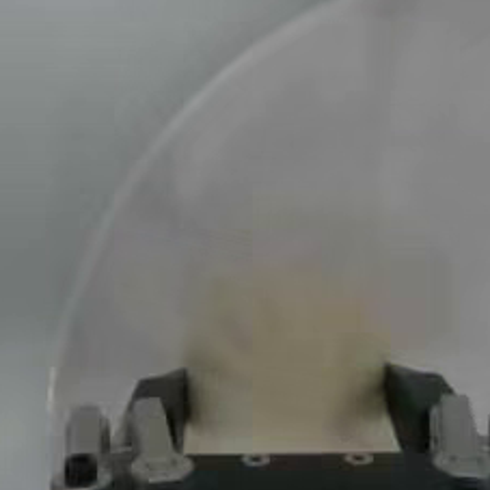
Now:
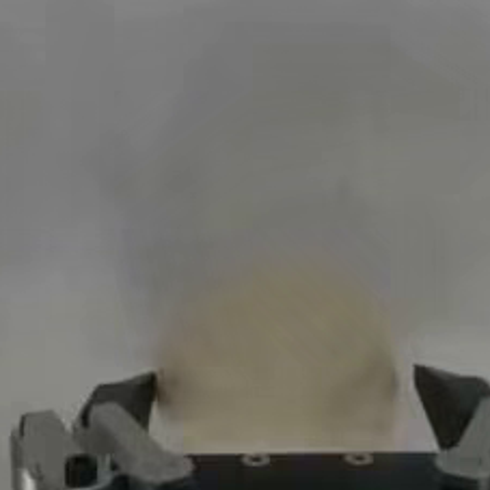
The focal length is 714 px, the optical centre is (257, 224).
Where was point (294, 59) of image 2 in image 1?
[473, 329]
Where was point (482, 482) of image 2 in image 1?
on the gripper
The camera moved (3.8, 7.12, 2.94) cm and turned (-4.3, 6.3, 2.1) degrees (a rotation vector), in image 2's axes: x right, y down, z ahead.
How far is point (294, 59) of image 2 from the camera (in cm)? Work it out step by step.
Match in image 1: (473, 329)
Lens distortion: small
Without the rotation = (473, 329) rotated by (4.3, -6.3, -2.1) degrees = (391, 266)
Parallax in y = 266 - 59 = 207 px
Pixels from centre = 266 - 224 = 42 px
Depth = (focal length · move down - pixels from centre · move ahead) / parallax = (714 · 7.12 - 42 · 2.94) / 207 = (5083.68 - 123.48) / 207 = 4960.2 / 207 = 24.0 cm
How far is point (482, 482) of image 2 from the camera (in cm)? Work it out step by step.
Match in image 1: it moves with the camera, so can't triangulate
Estimated depth ≈ 15.3 cm
